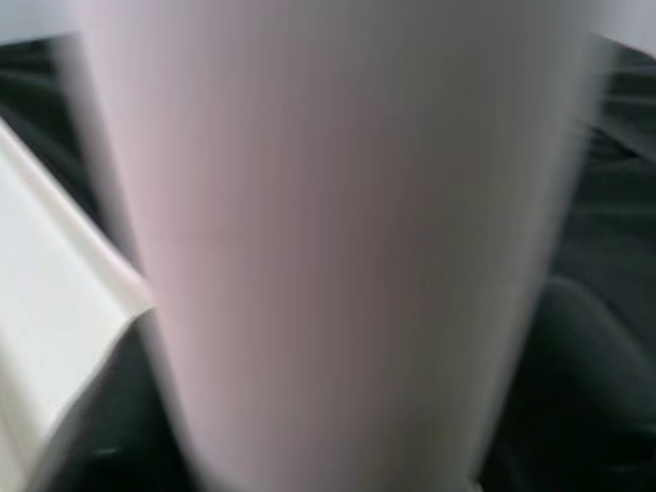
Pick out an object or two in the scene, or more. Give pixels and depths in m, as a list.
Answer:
- leg (326, 194): 0.053 m

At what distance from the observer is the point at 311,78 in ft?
0.160

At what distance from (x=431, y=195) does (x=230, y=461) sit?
37 millimetres

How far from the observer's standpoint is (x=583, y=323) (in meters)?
0.070

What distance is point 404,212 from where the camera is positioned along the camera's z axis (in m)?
0.055

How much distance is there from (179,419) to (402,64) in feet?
0.154

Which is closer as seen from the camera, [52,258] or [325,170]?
[325,170]

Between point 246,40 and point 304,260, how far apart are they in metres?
0.023

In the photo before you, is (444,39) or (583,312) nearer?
(444,39)

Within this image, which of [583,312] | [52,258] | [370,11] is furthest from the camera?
[52,258]

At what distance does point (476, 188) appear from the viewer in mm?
58

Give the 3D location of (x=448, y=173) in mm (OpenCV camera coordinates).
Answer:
(12, -8, 55)

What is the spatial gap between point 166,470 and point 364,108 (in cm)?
4.5

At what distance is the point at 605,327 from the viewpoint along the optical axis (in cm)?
7.0

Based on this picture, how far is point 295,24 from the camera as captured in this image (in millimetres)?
47

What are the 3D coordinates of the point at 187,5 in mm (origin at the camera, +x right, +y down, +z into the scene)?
(-13, -23, 49)

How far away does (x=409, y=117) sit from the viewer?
2.00 inches

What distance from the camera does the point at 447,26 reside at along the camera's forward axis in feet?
0.157
